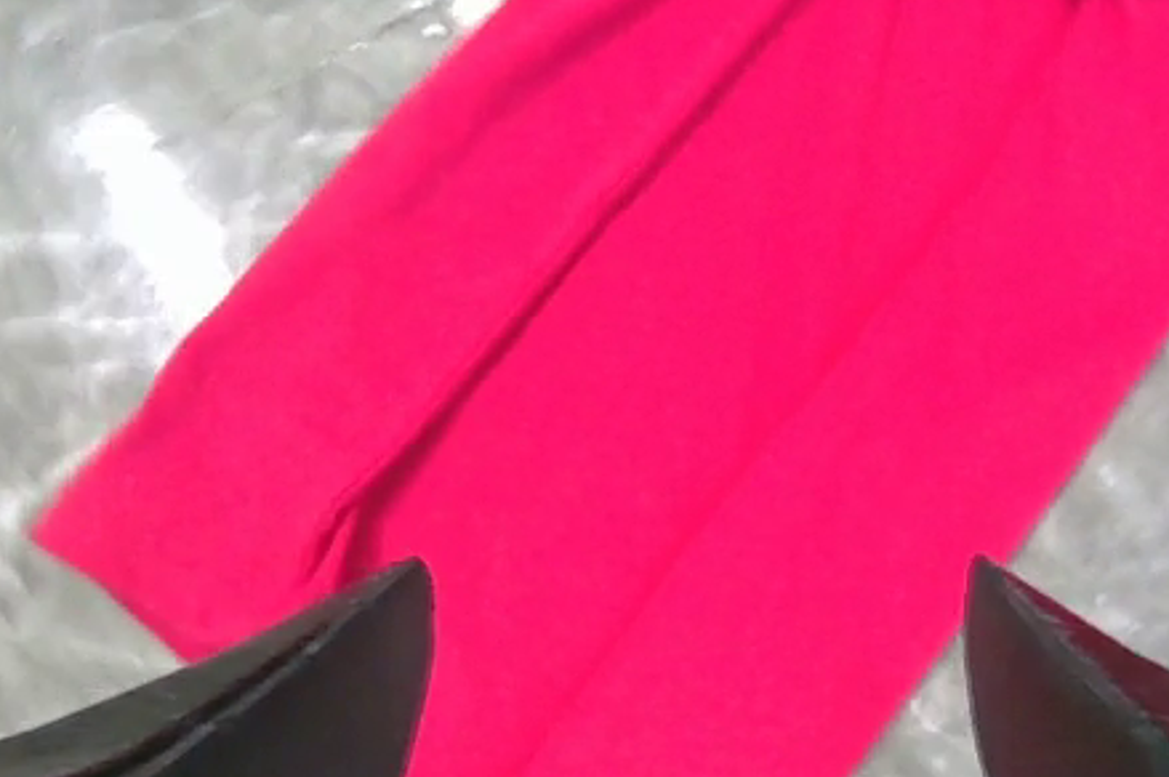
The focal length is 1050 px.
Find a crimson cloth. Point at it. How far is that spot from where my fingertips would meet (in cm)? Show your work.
Where the fingertips would meet: pixel (691, 590), depth ≈ 14.9 cm
Crimson cloth: pixel (728, 304), depth ≈ 35.0 cm
Ahead = object depth - fingertip depth = 35.0 - 14.9 = 20.1 cm
Right of the fingertips ≈ 0.5 cm
Down from the fingertips ≈ -7.0 cm
Straight-line distance = √(ahead² + right² + down²) = √(20.1² + 0.5² + (-7.0)²) = 21.3 cm
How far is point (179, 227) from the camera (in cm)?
34.6
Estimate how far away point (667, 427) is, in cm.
34.5
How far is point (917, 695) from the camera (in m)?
0.344
